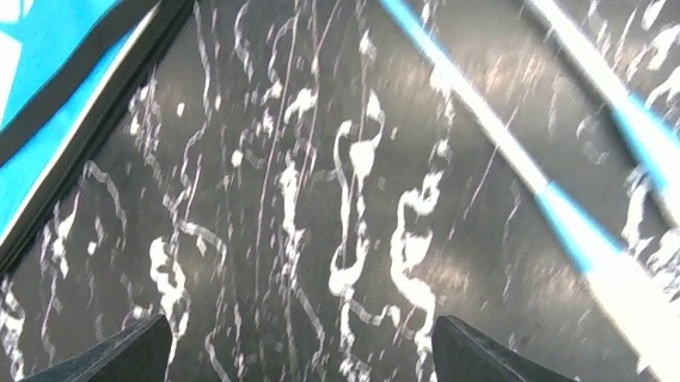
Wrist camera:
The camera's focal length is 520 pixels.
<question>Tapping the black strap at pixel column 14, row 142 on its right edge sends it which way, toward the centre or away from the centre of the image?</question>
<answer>away from the centre</answer>
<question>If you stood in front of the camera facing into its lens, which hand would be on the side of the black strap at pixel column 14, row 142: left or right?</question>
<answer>right</answer>
